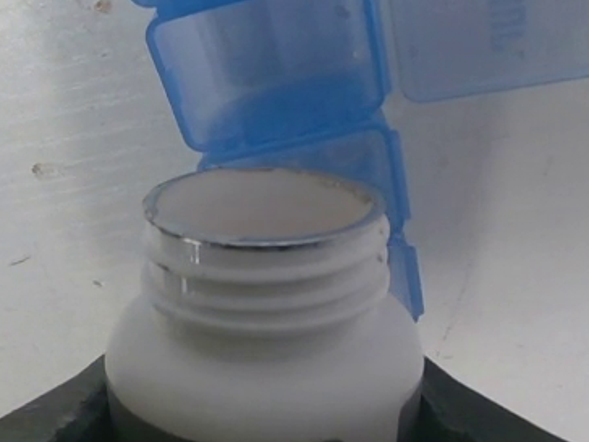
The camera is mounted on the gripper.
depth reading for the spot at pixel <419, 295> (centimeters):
16.9
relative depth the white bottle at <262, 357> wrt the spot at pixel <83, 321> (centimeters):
-9.2
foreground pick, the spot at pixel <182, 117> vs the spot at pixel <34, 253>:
spot at pixel <182, 117>
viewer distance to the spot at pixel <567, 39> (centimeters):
10.4
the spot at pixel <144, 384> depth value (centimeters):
8.6
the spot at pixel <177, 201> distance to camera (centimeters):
9.2
